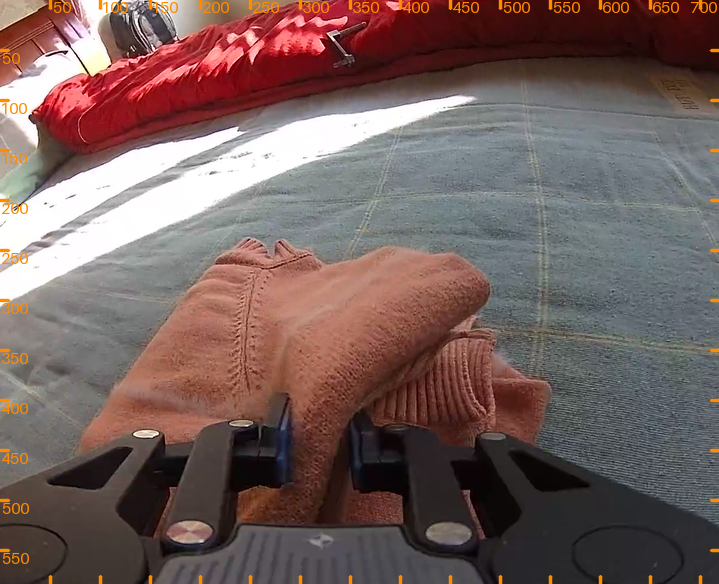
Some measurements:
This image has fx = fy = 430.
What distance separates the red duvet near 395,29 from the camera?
643 mm
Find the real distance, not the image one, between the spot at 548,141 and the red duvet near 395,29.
384 mm
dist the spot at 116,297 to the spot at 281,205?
213 mm
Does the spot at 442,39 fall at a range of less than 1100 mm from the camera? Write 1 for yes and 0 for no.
1
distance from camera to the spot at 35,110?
1001 mm
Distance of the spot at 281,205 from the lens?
471 mm
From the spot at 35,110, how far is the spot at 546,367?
1466 mm
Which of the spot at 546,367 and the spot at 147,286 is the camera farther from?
the spot at 147,286
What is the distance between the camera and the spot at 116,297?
441 mm
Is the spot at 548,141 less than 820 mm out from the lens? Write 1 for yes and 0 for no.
1
